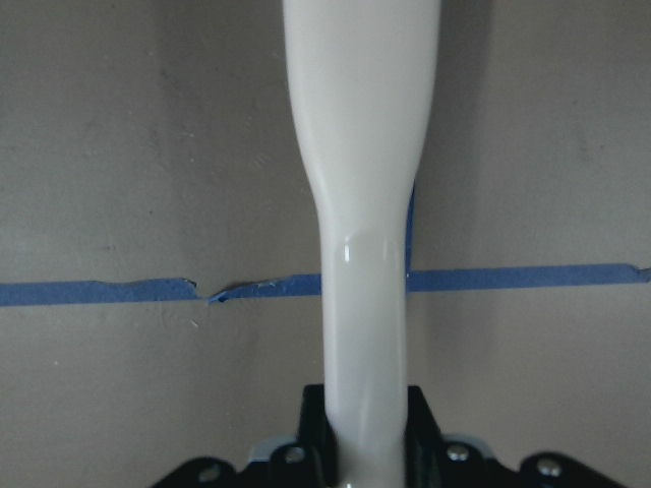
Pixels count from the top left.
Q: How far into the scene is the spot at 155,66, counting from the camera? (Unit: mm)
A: 162 mm
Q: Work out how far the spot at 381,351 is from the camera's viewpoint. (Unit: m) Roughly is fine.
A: 0.12 m
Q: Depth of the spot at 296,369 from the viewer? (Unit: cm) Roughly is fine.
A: 21 cm
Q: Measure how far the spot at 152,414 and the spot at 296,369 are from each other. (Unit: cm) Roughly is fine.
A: 7 cm
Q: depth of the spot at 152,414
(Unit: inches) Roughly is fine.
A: 8 in
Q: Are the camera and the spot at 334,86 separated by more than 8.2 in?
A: No
